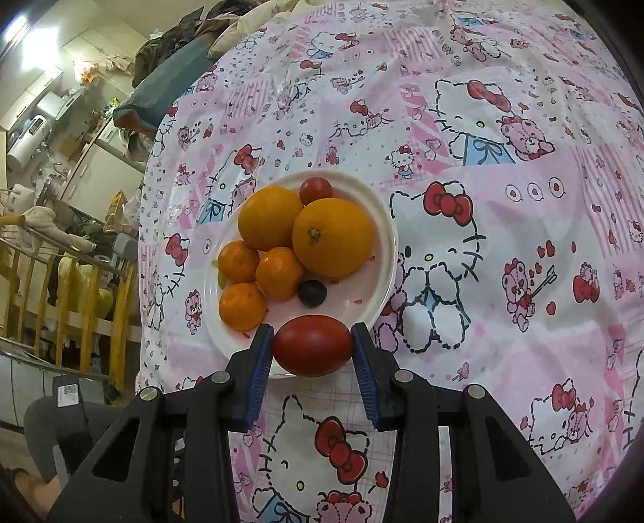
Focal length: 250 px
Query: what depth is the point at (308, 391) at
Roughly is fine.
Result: 0.18 m.
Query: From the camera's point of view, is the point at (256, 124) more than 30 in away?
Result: Nope.
